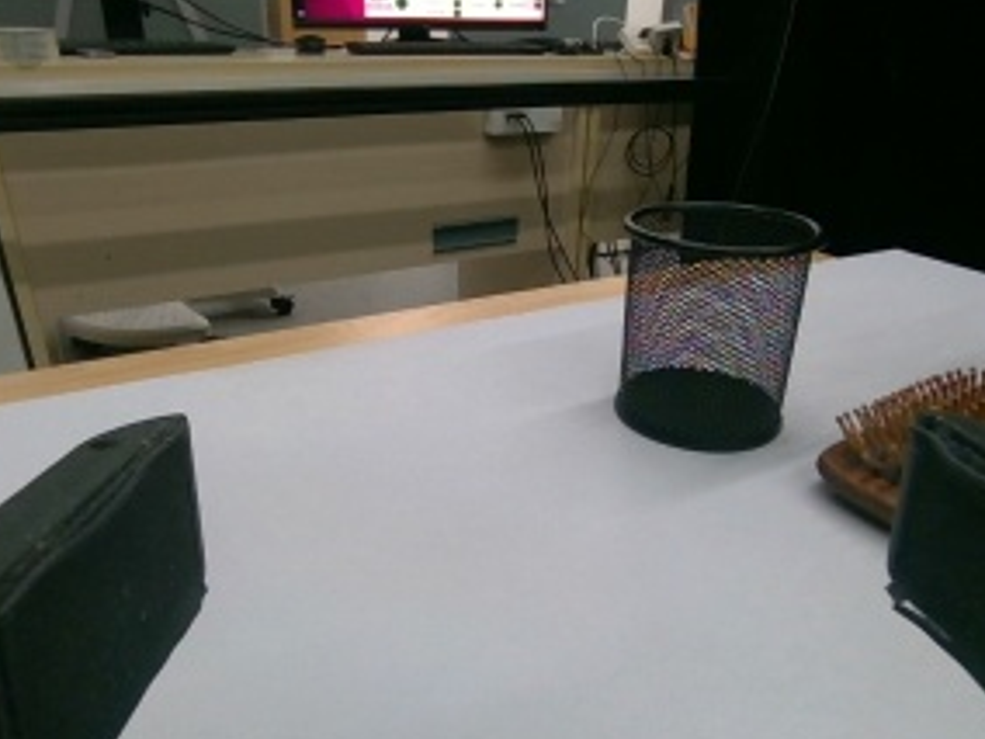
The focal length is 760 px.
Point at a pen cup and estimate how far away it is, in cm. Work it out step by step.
Location: (719, 251)
Endpoints: (627, 321), (796, 330)
Span in the image = sqrt((796 - 627)^2 + (330 - 321)^2) = 169 px
Real span: about 7.5 cm
Distance = focal length * real span / span in the image = 760 * 7.5 / 169 = 33.7 cm
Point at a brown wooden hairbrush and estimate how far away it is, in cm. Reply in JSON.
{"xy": [851, 466], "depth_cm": 31.2}
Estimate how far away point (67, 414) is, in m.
0.382
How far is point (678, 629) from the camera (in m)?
0.248
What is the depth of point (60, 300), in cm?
134.5
